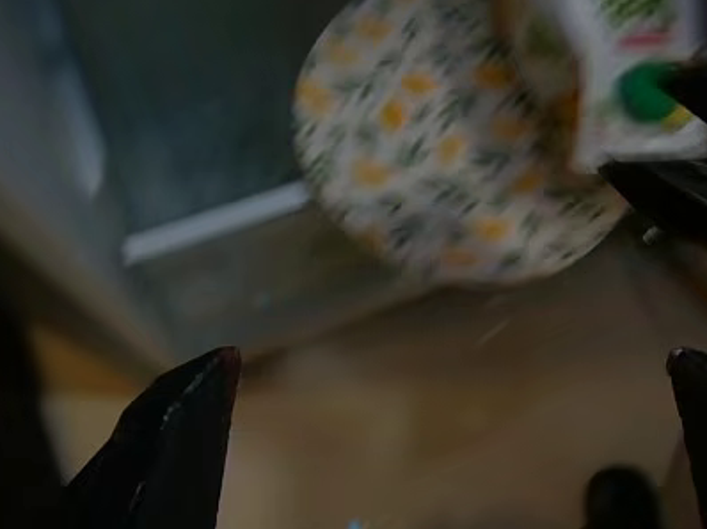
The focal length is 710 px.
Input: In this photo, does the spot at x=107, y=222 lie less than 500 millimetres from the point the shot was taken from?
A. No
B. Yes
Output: B
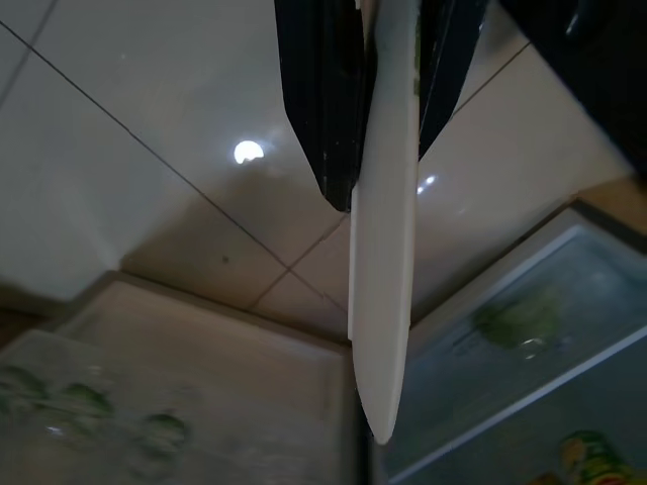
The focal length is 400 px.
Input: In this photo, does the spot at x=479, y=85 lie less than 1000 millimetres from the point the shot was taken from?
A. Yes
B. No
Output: A
